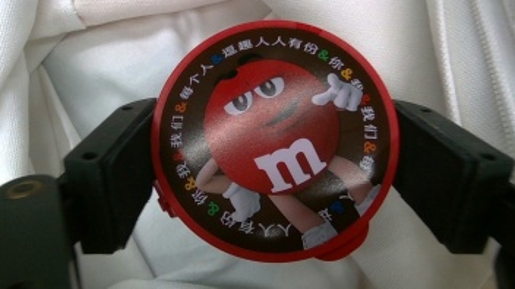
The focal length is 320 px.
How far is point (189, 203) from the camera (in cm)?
8.2
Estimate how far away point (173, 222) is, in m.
0.162
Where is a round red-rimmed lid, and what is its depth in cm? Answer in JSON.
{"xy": [275, 123], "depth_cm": 8.4}
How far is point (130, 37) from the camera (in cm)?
16.7
